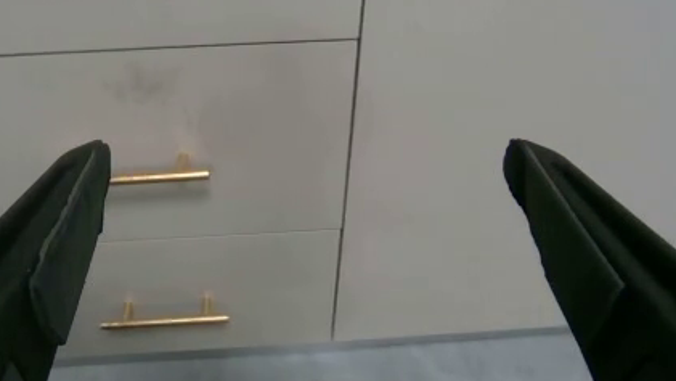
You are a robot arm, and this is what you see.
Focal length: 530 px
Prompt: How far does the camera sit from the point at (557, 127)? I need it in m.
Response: 0.513 m

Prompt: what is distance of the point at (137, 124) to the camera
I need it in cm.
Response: 42.1 cm

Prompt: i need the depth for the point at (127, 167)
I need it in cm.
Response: 45.1 cm

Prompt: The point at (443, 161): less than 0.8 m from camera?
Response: yes

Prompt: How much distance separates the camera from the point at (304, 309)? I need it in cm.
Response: 64.3 cm

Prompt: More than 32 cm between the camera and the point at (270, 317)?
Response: yes

